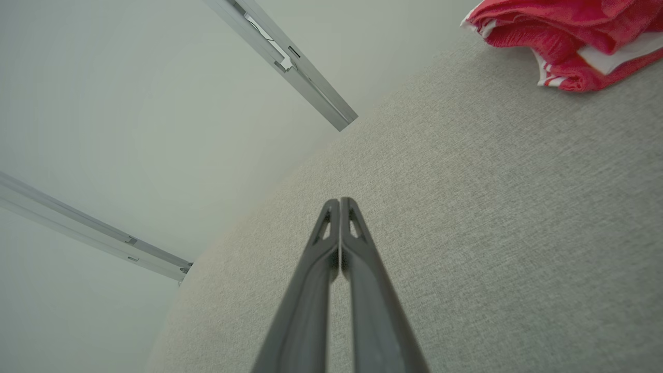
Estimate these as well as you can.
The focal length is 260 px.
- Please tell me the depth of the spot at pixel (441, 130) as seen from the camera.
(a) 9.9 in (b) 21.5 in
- (a) 9.9 in
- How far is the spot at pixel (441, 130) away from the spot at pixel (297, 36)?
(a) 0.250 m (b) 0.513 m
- (b) 0.513 m
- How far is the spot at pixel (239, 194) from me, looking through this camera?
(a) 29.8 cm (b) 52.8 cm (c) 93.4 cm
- (c) 93.4 cm
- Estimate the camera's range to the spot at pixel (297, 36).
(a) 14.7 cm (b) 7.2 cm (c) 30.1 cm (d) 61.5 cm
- (d) 61.5 cm
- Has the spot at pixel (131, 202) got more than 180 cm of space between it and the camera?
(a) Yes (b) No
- (b) No
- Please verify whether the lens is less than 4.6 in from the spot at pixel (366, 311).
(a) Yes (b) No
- (a) Yes
